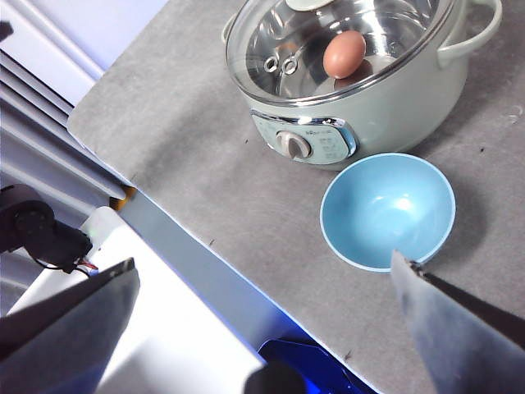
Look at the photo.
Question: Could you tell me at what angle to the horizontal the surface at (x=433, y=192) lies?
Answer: 64 deg.

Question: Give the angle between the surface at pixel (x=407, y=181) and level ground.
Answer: 61 deg.

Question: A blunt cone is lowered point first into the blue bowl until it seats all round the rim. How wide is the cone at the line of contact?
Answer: 11.2 cm.

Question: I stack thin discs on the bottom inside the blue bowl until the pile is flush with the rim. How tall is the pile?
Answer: 4.6 cm.

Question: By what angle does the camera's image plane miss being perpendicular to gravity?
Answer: 39 deg.

